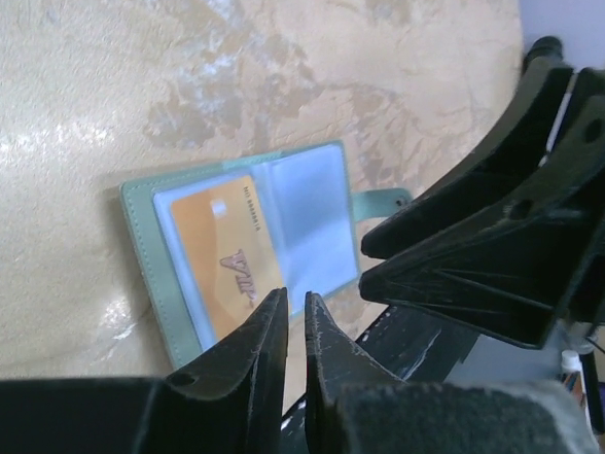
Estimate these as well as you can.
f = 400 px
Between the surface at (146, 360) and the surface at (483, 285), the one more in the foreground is the surface at (483, 285).
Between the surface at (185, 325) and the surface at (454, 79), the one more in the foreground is the surface at (185, 325).
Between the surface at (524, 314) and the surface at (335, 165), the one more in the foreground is the surface at (524, 314).
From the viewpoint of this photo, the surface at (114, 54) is 18.2 centimeters away.
